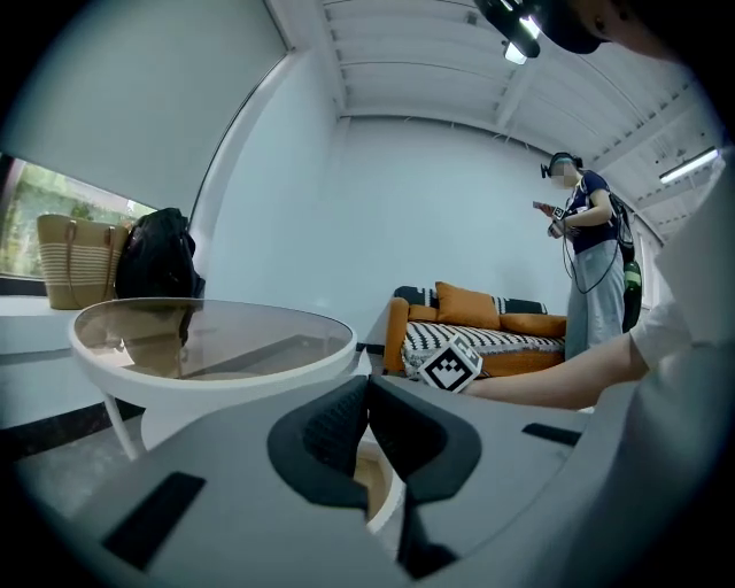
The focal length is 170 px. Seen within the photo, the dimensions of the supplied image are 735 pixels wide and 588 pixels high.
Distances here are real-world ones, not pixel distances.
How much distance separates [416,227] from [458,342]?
1.570 meters

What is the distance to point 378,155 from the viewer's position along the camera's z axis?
5.482ft

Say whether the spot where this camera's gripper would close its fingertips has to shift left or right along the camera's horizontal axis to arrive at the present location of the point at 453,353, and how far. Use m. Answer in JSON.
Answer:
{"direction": "right", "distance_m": 0.118}

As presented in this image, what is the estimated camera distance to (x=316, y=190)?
1.560 metres

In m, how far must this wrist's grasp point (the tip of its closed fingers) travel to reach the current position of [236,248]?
0.988

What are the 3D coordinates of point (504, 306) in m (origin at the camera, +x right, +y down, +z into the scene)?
(1.319, 0.138, 1.392)

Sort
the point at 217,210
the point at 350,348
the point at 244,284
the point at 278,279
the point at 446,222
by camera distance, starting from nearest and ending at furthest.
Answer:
1. the point at 350,348
2. the point at 217,210
3. the point at 244,284
4. the point at 278,279
5. the point at 446,222

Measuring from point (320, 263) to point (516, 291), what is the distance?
202.0 centimetres

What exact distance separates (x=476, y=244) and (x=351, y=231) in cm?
124.8

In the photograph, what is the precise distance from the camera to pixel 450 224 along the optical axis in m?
1.575

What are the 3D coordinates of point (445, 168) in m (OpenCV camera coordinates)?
(0.881, -1.364, 1.594)

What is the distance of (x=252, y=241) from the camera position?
0.879m

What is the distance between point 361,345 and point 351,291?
525 mm

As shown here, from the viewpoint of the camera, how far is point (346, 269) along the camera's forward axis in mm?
1657

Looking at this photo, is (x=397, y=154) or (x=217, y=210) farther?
(x=397, y=154)

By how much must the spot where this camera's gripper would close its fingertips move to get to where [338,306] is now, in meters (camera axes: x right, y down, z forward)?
(-0.267, 0.087, 1.545)

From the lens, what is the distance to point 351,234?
1.662m

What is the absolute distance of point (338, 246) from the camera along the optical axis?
167.0 centimetres

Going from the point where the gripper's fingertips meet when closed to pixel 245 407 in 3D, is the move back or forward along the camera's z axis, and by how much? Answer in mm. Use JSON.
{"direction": "back", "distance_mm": 48}

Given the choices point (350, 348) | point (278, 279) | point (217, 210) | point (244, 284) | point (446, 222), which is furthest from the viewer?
point (446, 222)

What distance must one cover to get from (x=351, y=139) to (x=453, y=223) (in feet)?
5.119

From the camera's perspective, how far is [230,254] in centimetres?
73.9

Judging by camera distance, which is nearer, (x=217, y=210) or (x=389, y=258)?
(x=217, y=210)

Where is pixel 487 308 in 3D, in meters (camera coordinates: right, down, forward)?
(1.016, 0.141, 1.276)

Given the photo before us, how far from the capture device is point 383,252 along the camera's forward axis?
1.631m

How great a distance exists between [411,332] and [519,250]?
5.319 feet
